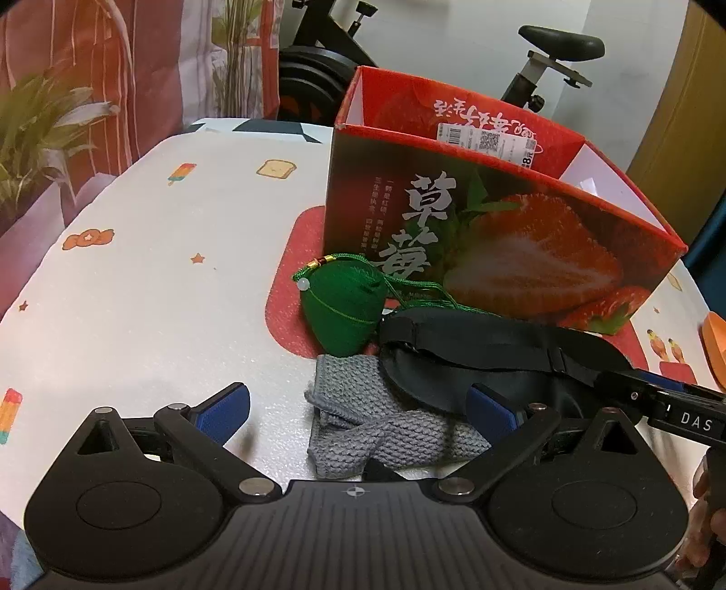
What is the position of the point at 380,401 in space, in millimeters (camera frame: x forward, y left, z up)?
(182, -13, -53)

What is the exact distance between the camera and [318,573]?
0.04 metres

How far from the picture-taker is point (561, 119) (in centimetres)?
90.1

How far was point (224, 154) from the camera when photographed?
0.38 m

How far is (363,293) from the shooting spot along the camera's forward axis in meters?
0.20

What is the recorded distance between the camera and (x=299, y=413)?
0.630 ft

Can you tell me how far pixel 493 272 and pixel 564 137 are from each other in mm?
272

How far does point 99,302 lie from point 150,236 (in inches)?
3.30

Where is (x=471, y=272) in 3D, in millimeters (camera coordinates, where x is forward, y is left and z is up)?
(232, -81, 24)

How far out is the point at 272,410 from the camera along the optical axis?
190 millimetres

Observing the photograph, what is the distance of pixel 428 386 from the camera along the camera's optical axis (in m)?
0.18

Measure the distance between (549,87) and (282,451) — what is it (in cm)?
133.4

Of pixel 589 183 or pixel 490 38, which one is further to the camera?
pixel 490 38

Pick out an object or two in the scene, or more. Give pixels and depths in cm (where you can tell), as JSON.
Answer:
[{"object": "grey knitted cloth", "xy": [390, 436], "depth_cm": 16.4}, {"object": "green pouch", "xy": [345, 313], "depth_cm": 19.4}, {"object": "exercise bike", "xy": [545, 59], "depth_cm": 62.3}, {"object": "white cloth", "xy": [159, 282], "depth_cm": 23.6}, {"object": "red strawberry box", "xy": [522, 236], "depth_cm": 20.4}, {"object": "plant", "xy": [41, 132]}]

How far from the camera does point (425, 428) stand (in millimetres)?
170

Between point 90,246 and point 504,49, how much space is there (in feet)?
4.07

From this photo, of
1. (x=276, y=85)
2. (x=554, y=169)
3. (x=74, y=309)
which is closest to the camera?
(x=74, y=309)

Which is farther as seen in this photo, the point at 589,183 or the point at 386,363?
the point at 589,183
